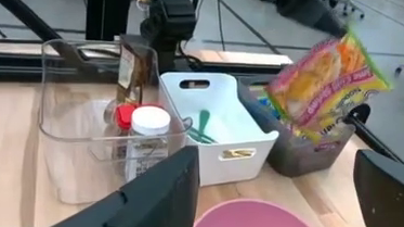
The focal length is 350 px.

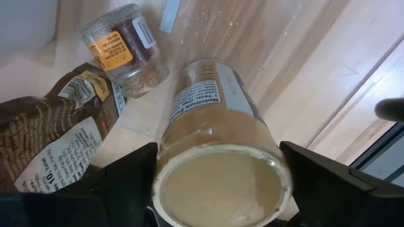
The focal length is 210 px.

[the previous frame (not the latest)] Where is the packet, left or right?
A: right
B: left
A

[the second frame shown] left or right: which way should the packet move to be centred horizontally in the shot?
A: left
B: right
B

